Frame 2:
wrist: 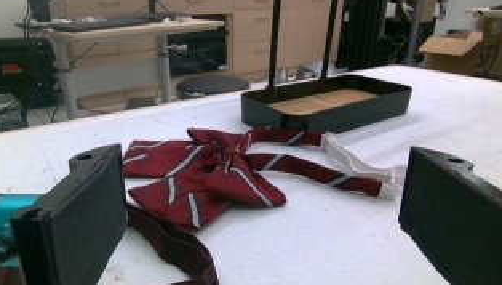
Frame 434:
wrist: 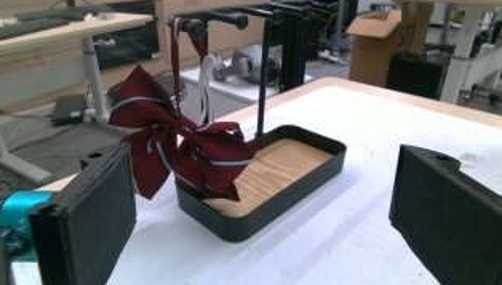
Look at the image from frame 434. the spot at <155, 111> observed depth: 28.9 cm
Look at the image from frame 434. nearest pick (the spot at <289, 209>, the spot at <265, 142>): The spot at <289, 209>
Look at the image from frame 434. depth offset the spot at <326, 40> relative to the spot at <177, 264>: 333.2 cm
